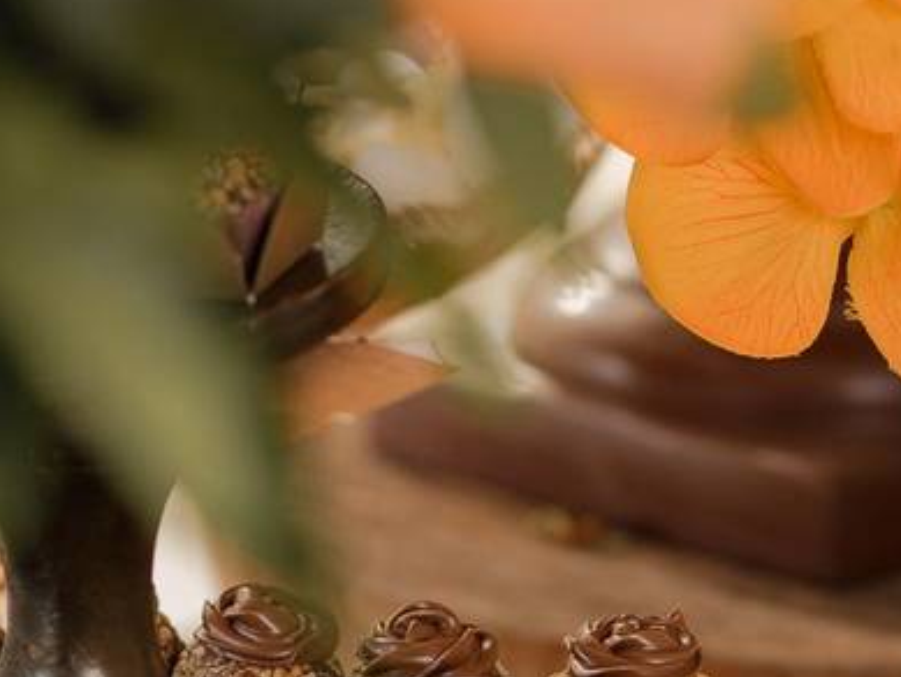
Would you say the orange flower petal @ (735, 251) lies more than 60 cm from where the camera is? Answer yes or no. yes
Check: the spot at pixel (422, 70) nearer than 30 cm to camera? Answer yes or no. no
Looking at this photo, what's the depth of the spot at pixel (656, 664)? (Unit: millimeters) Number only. 952
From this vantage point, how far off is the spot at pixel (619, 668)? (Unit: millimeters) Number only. 954
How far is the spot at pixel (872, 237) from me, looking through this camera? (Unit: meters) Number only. 0.79
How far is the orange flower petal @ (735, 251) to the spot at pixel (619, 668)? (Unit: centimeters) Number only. 18
